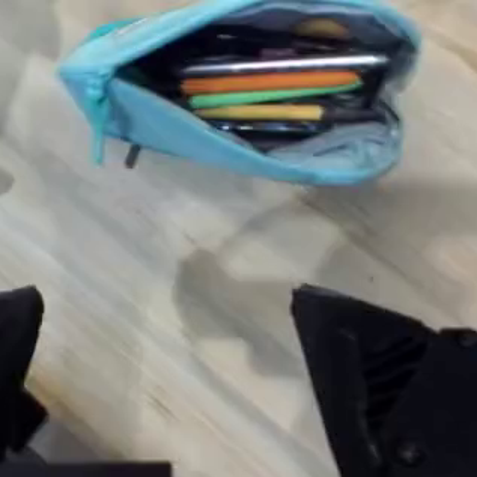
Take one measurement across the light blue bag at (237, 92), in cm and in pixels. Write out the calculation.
True span ≈ 21.0 cm
Edges: (71, 92), (396, 92)
Span in pixels = 396 - 71 = 325 px
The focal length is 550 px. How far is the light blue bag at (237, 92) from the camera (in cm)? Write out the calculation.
Distance = focal length · true span / span in pixels = 550 · 21.0 / 325 = 35.5 cm
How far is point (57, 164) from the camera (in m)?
0.448
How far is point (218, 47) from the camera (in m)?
0.373
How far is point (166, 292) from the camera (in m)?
0.441
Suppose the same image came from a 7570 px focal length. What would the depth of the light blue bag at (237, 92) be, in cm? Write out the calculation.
Distance = focal length · true span / span in pixels = 7570 · 21.0 / 325 = 489.1 cm
